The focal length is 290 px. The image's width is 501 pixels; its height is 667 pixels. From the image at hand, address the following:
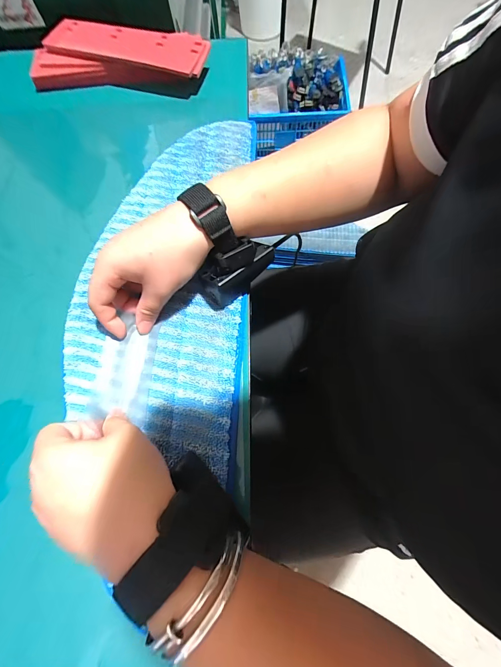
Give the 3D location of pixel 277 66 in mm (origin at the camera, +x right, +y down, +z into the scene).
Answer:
(104, -1027, 1114)

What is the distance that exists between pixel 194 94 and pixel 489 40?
35.4 cm

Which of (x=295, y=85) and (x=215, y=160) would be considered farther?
(x=295, y=85)

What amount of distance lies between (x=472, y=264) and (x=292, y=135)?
1.296 meters

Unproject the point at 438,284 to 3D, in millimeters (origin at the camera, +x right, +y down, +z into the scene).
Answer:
(114, -30, 176)

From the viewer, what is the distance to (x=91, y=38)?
413 mm

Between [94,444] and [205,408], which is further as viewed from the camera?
[205,408]

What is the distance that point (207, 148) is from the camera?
13.63 inches

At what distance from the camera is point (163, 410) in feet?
0.805

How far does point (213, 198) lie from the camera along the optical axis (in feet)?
0.730

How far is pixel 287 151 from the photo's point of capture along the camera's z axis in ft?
0.881

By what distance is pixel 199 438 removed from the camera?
9.30 inches

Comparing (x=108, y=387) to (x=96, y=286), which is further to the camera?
(x=108, y=387)

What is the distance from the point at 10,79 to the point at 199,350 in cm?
49.0

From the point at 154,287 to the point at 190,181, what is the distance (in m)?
0.166

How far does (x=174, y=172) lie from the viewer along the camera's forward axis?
33.6 centimetres

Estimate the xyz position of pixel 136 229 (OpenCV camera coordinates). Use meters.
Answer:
(-0.089, -0.081, 0.227)

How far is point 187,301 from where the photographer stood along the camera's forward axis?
281 millimetres

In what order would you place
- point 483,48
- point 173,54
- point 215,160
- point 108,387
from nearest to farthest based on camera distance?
point 483,48 → point 108,387 → point 215,160 → point 173,54

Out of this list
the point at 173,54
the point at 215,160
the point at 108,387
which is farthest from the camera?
the point at 173,54

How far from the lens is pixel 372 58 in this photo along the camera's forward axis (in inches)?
58.55

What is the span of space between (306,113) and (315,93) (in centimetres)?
10.8

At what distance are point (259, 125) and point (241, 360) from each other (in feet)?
3.986
